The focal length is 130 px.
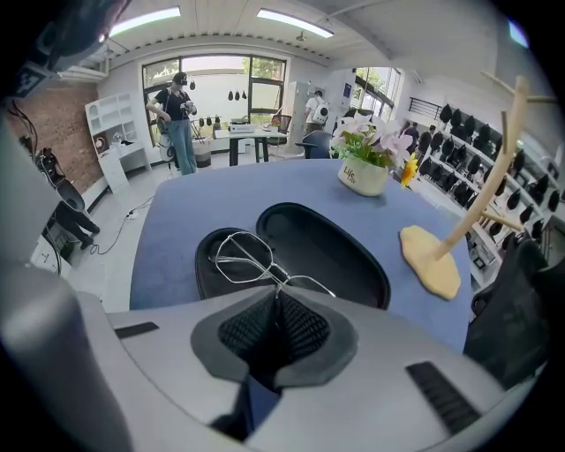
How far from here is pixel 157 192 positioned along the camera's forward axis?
248 millimetres

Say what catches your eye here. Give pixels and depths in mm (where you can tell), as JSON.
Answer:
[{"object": "case", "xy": [331, 252], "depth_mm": 149}, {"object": "glasses", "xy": [240, 254]}]

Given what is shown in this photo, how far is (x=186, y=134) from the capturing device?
1.499 meters

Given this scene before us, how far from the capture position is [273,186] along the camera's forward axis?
0.287 meters

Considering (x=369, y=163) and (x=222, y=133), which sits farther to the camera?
(x=222, y=133)

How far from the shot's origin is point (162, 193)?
9.58 inches

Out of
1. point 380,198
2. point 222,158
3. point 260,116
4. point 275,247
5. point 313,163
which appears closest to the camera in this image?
point 275,247

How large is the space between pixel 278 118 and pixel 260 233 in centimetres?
341.2

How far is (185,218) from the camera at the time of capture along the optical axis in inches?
7.73

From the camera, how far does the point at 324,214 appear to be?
0.758 feet

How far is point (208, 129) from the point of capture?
2865 millimetres

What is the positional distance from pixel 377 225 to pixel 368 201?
0.287 ft

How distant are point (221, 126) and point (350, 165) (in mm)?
4094

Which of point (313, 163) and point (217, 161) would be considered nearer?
point (313, 163)

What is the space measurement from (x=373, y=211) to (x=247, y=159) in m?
3.197

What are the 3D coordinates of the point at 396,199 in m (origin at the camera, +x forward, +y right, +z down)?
(0.312, 0.339, -0.066)

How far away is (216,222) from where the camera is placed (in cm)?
19.6

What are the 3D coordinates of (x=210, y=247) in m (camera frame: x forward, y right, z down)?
(0.150, -0.085, 0.031)
